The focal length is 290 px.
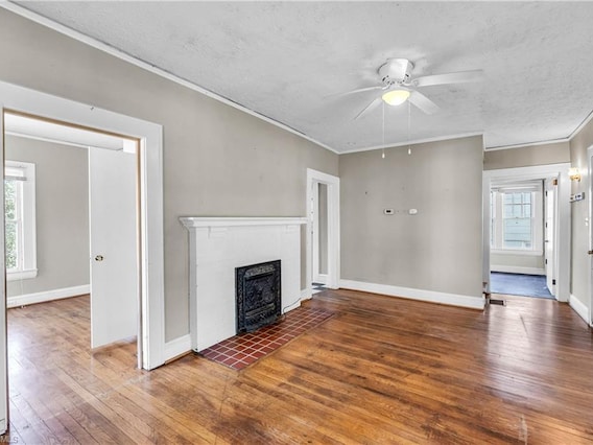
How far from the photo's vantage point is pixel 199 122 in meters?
3.05

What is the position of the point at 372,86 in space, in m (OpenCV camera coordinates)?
(0.75, -1.35, 2.86)

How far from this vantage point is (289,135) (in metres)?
4.38

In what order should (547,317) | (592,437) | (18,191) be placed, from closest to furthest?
1. (592,437)
2. (547,317)
3. (18,191)

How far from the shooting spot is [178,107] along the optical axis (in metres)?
2.84

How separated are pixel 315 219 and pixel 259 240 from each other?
2.75m

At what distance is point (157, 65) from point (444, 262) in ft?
15.0

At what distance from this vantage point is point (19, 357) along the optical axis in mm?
2896

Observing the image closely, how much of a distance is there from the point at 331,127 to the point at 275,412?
140 inches

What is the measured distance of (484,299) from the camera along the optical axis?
4694mm

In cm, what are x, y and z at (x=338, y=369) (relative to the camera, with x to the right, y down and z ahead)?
(38, 131, 260)

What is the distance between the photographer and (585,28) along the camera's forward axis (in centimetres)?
193

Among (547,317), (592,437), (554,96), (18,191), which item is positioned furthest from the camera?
(18,191)

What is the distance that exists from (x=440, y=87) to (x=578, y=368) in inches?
115

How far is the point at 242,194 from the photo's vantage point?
3578mm

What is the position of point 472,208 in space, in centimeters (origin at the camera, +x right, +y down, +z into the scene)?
(270, -22, 437)

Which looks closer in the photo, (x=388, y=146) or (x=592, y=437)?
(x=592, y=437)

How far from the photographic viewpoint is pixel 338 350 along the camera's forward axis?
2.97 meters

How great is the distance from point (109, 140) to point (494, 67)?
5308 millimetres

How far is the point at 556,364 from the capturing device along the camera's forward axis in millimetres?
2621

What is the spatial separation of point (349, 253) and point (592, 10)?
438 cm

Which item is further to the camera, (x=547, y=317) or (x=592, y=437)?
(x=547, y=317)
